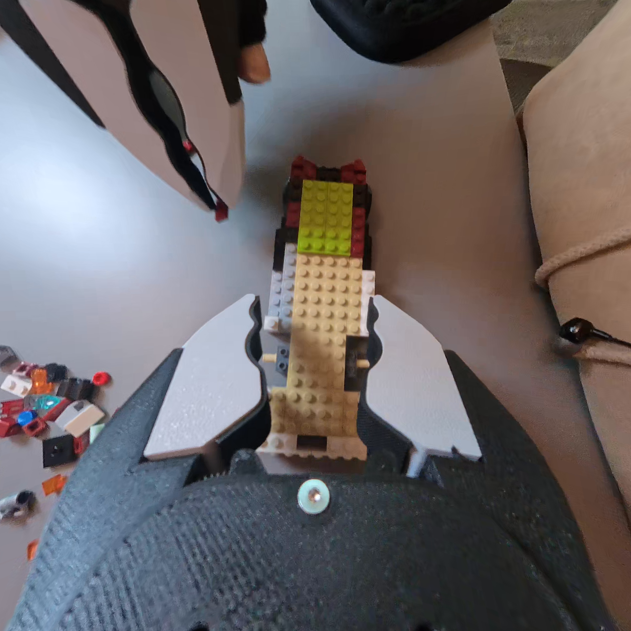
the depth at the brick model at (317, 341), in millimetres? 153 millimetres
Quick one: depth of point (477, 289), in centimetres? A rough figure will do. 18 centimetres
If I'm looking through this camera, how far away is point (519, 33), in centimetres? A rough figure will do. 121 centimetres
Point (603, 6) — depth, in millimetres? 1258 millimetres
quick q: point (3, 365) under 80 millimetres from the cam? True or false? False
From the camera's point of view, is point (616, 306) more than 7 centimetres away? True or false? True
